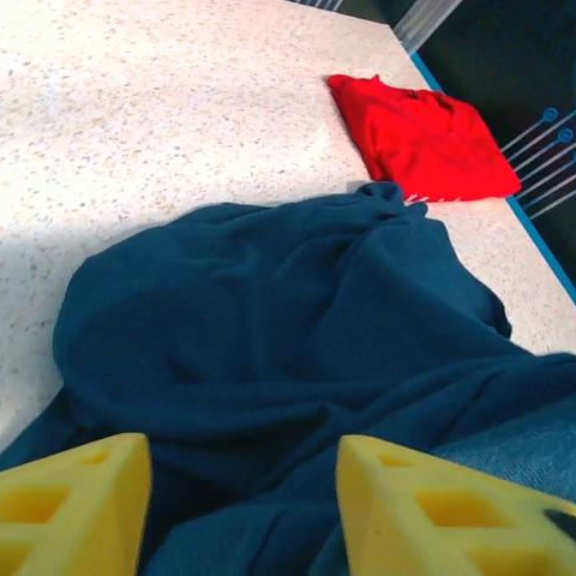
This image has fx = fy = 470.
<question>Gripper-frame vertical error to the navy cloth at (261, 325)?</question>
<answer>8.9 centimeters down.</answer>
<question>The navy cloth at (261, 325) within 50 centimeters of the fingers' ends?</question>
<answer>Yes.</answer>
